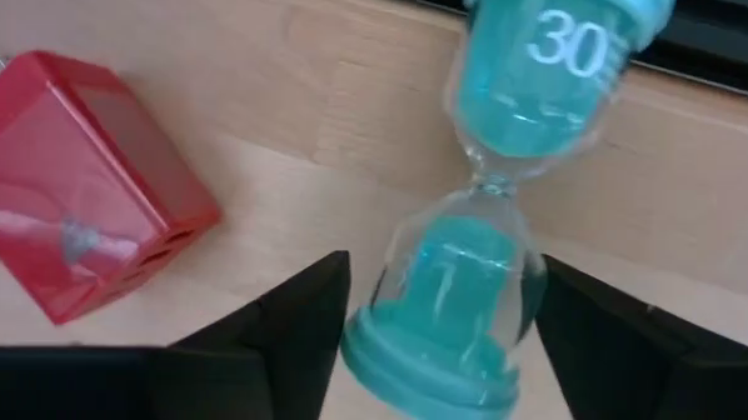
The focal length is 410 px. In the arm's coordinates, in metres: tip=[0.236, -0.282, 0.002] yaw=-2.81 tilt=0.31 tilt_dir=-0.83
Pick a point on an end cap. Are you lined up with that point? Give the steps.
End cap: pixel (420, 364)
Going straight down, the gripper lands at: (437, 269)
Offset right in the picture ≈ -0.002 m
Offset up in the picture ≈ -0.013 m
Picture right, in the arm's axes = (cos(yaw), sin(yaw)) = (cos(-2.81), sin(-2.81)) = (-0.946, -0.326)
Picture up, in the arm's axes = (-sin(yaw), cos(yaw)) = (0.326, -0.946)
Move = offset right × picture right + offset up × picture up = -0.002 × (-0.946, -0.326) + (-0.013) × (0.326, -0.946) = (-0.002, 0.013) m
New position = tip + move = (0.236, -0.282) + (-0.002, 0.013) = (0.234, -0.269) m
Length of the move = √((-0.002)² + 0.013²) = 0.013 m
Lined up (within 0.02 m)? 0.013 < 0.02, so yes
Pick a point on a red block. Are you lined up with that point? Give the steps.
Red block: pixel (85, 195)
Going straight down, the gripper lands at: (437, 269)
Offset right in the picture ≈ -0.084 m
Offset up in the picture ≈ 0.020 m
Picture right, in the arm's axes = (cos(yaw), sin(yaw)) = (cos(-2.81), sin(-2.81)) = (-0.946, -0.326)
Picture up, in the arm's axes = (-sin(yaw), cos(yaw)) = (0.326, -0.946)
Move = offset right × picture right + offset up × picture up = -0.084 × (-0.946, -0.326) + 0.020 × (0.326, -0.946) = (0.086, 0.008) m
New position = tip + move = (0.236, -0.282) + (0.086, 0.008) = (0.322, -0.274) m
Length of the move = √(0.086² + 0.008²) = 0.086 m
Lined up (within 0.02 m)? 0.086 ≥ 0.02, so no
